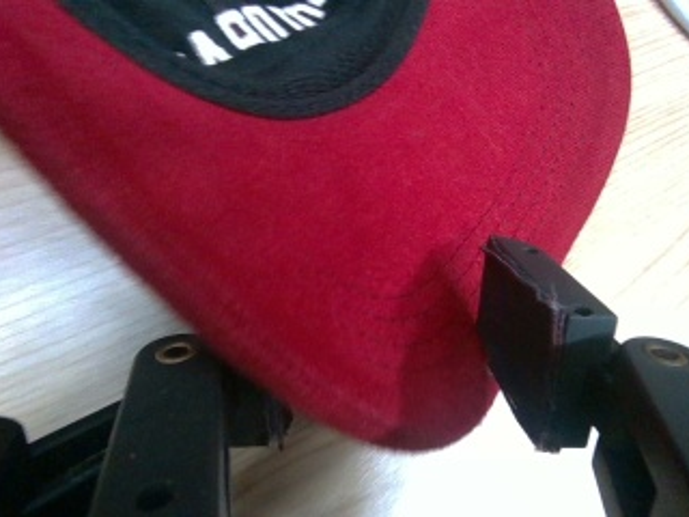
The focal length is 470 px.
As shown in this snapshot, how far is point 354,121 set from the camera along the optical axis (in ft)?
0.39

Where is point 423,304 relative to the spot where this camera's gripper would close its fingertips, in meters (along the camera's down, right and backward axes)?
(0.008, 0.007, 0.007)

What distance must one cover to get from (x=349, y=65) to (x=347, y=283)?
6.4 centimetres

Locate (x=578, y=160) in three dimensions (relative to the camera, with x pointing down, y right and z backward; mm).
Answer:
(-31, 74, -147)

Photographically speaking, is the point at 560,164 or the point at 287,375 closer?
the point at 287,375

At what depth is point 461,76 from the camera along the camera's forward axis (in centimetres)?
14.3

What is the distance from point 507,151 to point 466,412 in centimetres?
7.7

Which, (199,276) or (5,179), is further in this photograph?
(5,179)

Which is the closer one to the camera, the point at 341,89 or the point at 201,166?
the point at 201,166

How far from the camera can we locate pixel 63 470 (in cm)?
6.3

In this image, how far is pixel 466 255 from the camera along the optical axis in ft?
0.38

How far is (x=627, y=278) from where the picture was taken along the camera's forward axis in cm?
14.3

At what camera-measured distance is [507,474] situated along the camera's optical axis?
0.12 metres

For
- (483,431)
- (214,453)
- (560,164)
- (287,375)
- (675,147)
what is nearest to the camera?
(214,453)

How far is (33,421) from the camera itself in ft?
0.33

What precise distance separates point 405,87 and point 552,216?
2.19 inches

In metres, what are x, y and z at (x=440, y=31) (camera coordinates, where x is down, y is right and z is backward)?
(-0.072, 0.031, -0.148)

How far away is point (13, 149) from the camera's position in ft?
0.36

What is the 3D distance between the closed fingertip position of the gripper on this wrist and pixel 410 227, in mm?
11

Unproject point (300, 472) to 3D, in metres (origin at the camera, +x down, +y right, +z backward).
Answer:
(0.049, -0.010, -0.107)

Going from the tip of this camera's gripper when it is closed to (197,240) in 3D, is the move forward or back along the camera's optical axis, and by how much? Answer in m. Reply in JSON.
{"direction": "back", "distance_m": 0.017}

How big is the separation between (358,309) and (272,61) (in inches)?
2.69

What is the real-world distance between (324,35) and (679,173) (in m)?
0.13

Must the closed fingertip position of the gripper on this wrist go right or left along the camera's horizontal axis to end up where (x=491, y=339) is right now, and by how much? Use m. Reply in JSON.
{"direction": "right", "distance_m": 0.019}

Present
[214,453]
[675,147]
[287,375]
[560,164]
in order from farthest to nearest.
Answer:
[675,147]
[560,164]
[287,375]
[214,453]

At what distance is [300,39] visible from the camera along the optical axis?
0.413 ft

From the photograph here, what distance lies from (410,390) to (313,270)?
32 mm
